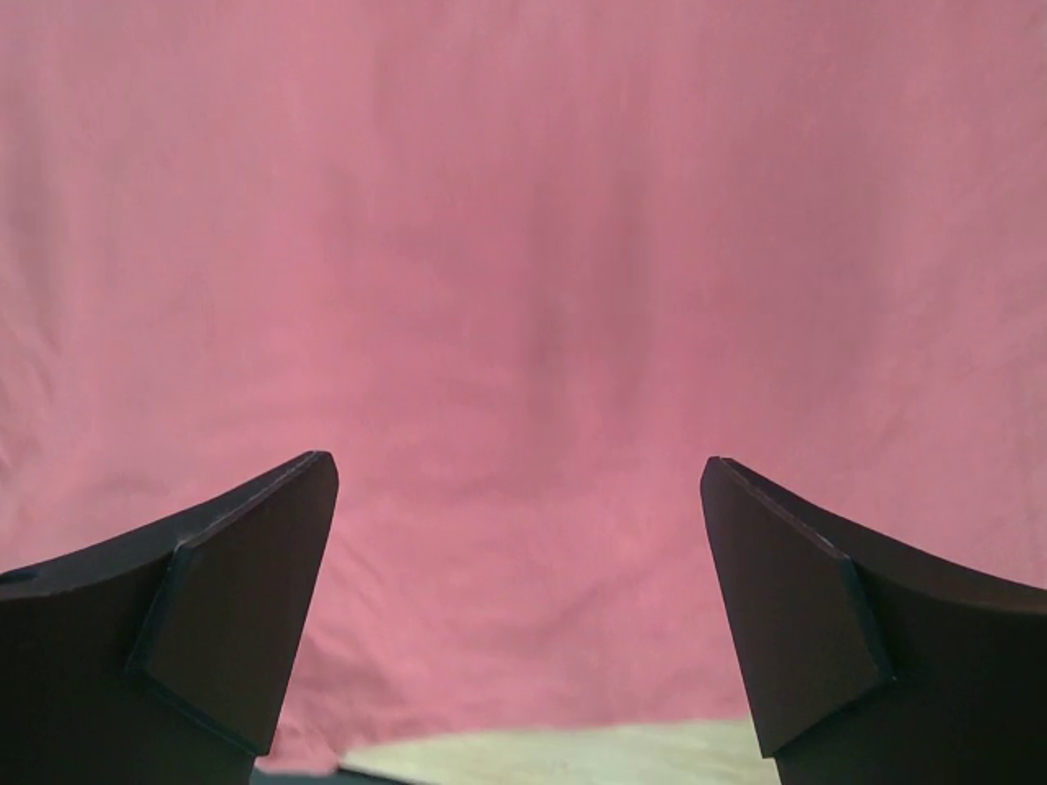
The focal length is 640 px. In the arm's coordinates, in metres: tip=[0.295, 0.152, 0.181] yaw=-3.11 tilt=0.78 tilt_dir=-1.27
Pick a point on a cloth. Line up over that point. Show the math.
Cloth: at (529, 257)
Going straight down, the gripper lands at: (608, 387)
Error right in the image ≈ -0.040 m
Error up in the image ≈ 0.062 m
Image right, in the arm's axes = (cos(yaw), sin(yaw)) = (cos(-3.11), sin(-3.11)) = (-1.000, -0.032)
Image up, in the arm's axes = (-sin(yaw), cos(yaw)) = (0.032, -1.000)
Move = error right × image right + error up × image up = -0.040 × (-1.000, -0.032) + 0.062 × (0.032, -1.000) = (0.042, -0.061) m
Target = tip + move = (0.295, 0.152) + (0.042, -0.061) = (0.337, 0.091) m
Distance to move = √(0.042² + (-0.061)²) = 0.074 m
Lined up to begin with (within 0.02 m)? 0.074 ≥ 0.02, so no
